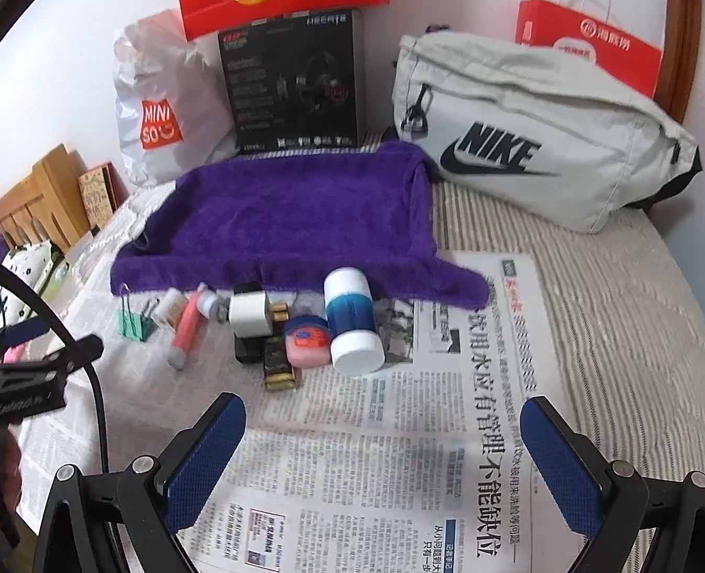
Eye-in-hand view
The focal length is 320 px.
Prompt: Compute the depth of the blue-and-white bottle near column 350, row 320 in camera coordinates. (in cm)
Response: Maybe 22.0 centimetres.

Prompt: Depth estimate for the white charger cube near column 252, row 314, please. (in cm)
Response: 22.7 centimetres from the camera.

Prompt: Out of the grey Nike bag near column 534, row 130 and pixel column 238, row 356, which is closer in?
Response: I'd say pixel column 238, row 356.

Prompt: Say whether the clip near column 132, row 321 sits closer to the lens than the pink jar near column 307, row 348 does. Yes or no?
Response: no

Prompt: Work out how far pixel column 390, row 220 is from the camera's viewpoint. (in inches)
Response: 13.2 inches.

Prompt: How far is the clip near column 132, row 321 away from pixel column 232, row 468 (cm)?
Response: Looks like 18.2 centimetres.

